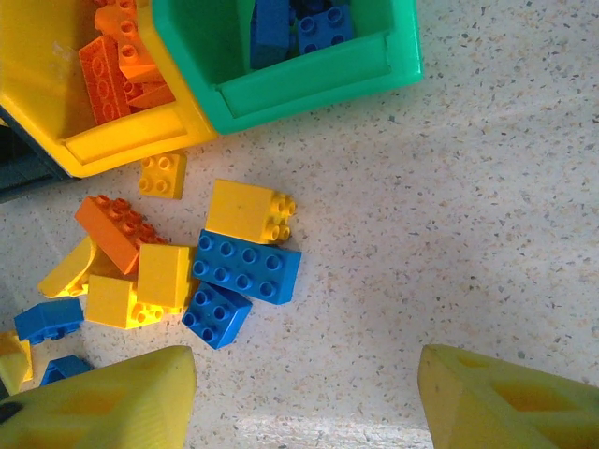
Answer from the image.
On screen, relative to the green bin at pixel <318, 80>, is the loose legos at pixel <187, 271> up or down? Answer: down
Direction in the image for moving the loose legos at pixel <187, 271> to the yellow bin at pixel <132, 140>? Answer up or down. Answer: up
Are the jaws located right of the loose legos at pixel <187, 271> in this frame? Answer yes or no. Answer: yes
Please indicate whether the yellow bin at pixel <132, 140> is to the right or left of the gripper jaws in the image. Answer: left
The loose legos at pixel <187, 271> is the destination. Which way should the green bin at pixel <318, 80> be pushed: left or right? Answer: left
